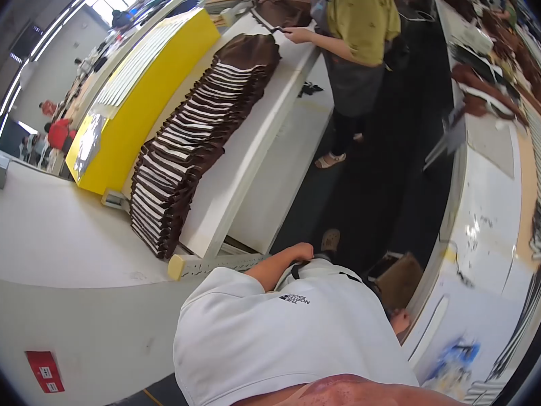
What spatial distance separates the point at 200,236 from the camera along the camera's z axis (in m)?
0.65

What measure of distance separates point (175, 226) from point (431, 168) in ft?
5.09

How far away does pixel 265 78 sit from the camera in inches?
26.08

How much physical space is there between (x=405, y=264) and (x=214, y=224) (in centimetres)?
84.8

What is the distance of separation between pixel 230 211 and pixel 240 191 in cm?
7.4

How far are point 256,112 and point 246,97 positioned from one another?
6.7cm

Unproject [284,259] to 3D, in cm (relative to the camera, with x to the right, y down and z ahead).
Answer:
(4.0, 16.2, 58.0)

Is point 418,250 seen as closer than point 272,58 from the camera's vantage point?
No

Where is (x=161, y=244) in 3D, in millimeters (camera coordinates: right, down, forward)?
(-379, 148, 650)

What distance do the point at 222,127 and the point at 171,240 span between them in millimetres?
409

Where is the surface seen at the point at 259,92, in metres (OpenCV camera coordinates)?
(-0.037, -0.386, 0.656)

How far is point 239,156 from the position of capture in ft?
2.23

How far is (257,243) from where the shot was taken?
1252mm

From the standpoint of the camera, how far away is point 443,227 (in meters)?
0.61

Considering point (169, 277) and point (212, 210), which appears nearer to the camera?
point (169, 277)

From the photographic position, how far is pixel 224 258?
780 mm

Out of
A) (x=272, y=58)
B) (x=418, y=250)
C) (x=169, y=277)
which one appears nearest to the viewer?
(x=169, y=277)

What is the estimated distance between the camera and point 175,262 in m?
0.54

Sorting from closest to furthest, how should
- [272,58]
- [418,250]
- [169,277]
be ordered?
[169,277], [272,58], [418,250]

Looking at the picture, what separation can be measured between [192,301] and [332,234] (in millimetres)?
1152

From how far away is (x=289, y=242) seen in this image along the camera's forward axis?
1328 mm

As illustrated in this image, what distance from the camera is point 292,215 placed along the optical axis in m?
1.34
